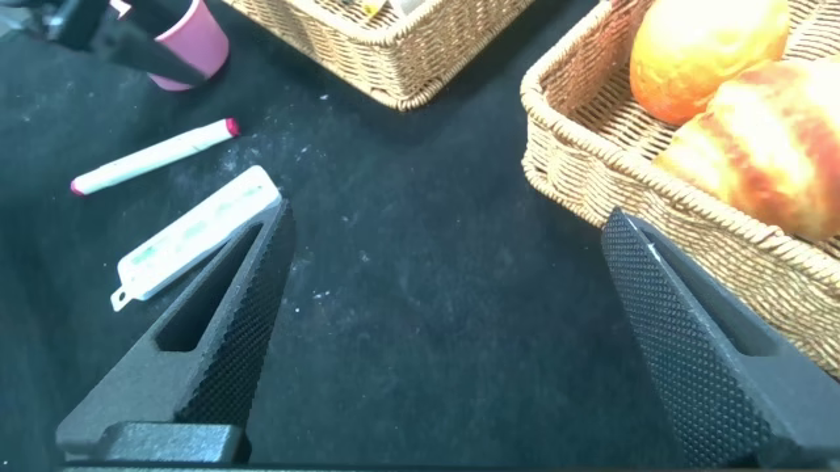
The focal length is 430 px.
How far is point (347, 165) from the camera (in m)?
0.318
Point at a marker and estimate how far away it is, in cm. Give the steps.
Location: (150, 156)
Opposite edges: (71, 189), (237, 124)
Size in the image = √((237 − 71)² + (189 − 124)²) = 178 px
True size ≈ 15.5 cm
Distance = focal length × true size ÷ size in the image = 430 × 15.5 ÷ 178 = 37.4 cm
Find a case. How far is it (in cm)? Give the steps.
Location: (197, 236)
Opposite edges: (111, 295), (272, 180)
Size in the image = √((272 − 111)² + (295 − 180)²) = 198 px
True size ≈ 14.7 cm
Distance = focal length × true size ÷ size in the image = 430 × 14.7 ÷ 198 = 31.9 cm
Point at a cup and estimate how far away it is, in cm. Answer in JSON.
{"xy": [190, 47], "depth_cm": 37.5}
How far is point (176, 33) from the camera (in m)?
0.360
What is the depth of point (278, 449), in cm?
23.7
